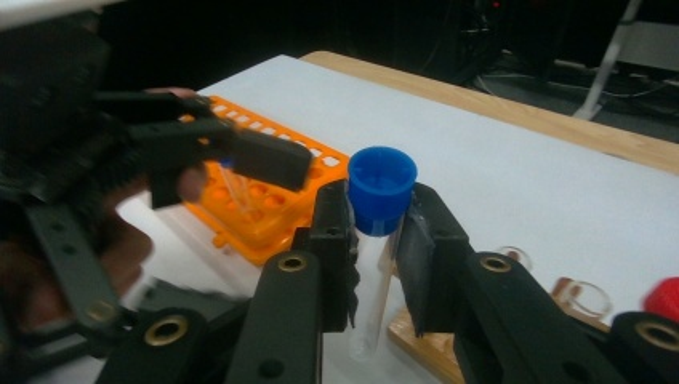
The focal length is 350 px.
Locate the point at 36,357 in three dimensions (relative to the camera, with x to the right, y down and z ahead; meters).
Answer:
(-0.077, 0.042, 0.088)

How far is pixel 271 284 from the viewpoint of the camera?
60 millimetres

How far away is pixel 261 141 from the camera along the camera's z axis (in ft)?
0.58

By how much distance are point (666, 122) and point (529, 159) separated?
5.208 feet

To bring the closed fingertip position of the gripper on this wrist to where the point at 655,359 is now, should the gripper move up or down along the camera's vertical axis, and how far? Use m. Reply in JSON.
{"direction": "down", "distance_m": 0.016}

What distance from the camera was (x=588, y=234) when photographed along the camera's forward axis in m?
0.29

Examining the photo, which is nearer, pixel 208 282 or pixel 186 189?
pixel 186 189

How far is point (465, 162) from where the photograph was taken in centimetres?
37.6

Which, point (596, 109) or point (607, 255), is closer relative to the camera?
point (607, 255)

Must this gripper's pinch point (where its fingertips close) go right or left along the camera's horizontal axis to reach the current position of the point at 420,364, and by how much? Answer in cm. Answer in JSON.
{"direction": "right", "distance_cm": 4.4}

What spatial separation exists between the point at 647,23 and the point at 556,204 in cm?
144.5

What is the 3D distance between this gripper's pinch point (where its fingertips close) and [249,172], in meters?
0.09

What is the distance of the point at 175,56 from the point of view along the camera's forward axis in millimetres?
1112

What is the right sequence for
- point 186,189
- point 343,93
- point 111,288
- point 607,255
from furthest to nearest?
point 343,93
point 607,255
point 186,189
point 111,288

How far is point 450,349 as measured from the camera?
21.4 cm

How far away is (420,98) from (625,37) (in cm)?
132.2

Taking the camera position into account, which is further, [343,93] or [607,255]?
[343,93]

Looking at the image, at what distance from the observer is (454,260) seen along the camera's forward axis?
7.0cm

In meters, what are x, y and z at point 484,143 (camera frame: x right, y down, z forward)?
(0.167, -0.056, 0.398)

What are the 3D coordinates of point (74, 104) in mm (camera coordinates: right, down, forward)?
(-105, -35, 137)

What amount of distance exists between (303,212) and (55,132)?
174mm

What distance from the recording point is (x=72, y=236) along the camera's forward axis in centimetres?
10.8

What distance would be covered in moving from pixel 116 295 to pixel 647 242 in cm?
36.2

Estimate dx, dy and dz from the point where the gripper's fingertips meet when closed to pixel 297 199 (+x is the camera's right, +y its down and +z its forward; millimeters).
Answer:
(-42, 0, 169)

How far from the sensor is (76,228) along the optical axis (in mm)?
111

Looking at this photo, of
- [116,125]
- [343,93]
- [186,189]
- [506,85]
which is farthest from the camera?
[506,85]

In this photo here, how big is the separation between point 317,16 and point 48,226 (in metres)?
1.73
